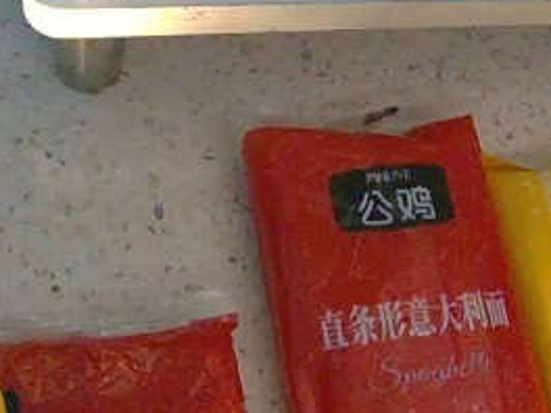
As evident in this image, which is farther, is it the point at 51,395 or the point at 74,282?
the point at 74,282

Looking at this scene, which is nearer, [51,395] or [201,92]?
[51,395]

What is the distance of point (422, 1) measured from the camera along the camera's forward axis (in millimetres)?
249

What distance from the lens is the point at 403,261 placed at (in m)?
0.255

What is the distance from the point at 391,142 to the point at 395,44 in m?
0.066

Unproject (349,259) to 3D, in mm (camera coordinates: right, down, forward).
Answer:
(23, 16, 253)

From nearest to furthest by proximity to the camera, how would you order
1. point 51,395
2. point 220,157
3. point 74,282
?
point 51,395, point 74,282, point 220,157

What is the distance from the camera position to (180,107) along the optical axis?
0.289 meters

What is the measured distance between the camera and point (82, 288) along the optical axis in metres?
0.259

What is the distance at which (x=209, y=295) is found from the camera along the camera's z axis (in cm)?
26.4

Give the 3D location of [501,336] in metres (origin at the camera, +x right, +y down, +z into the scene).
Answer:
(0.070, 0.040, 0.254)

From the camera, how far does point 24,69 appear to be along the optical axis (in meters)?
0.280

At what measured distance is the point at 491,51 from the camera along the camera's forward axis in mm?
328

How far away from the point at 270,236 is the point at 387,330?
0.046m

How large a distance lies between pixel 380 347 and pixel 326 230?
0.039 meters

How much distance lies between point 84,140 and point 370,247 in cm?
10.3

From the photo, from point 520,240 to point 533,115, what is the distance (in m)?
0.066

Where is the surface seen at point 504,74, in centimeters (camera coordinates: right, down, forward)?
(9.3, -5.4, 32.6)

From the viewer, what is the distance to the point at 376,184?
26.1cm

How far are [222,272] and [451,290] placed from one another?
0.074m

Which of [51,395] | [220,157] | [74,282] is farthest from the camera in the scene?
[220,157]

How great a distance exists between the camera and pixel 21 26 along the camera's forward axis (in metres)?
0.286

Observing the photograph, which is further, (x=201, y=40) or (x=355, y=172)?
(x=201, y=40)
